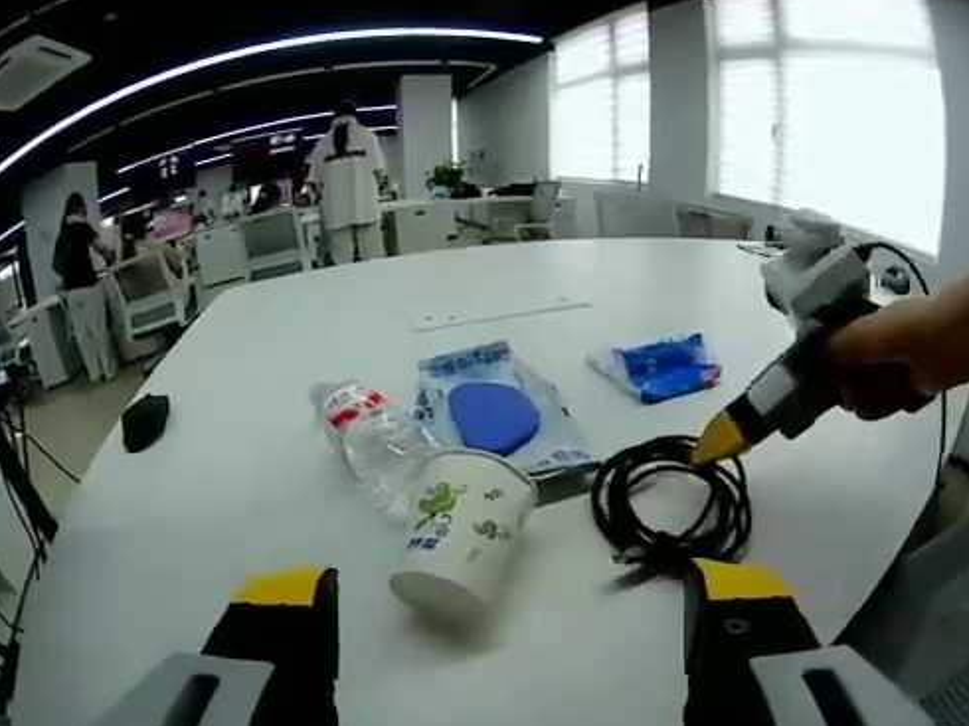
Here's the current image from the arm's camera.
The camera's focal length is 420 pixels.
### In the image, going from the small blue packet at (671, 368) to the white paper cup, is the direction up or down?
Down

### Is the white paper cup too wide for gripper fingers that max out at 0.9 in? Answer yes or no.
Yes

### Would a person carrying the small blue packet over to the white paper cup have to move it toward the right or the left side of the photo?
Left

